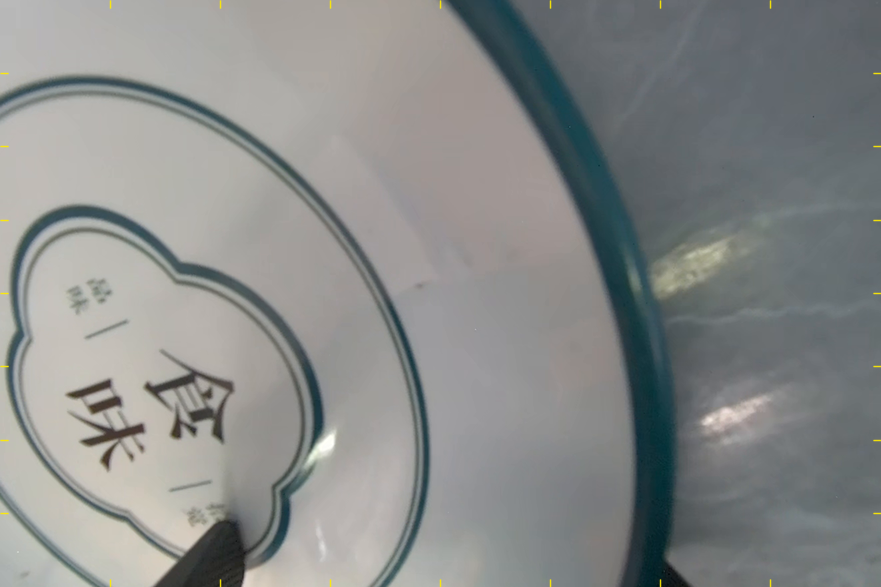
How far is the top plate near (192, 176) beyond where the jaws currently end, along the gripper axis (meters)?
roughly 0.015 metres
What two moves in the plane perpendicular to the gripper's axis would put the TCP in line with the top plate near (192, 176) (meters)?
0.039 metres to the left, 0.069 metres up
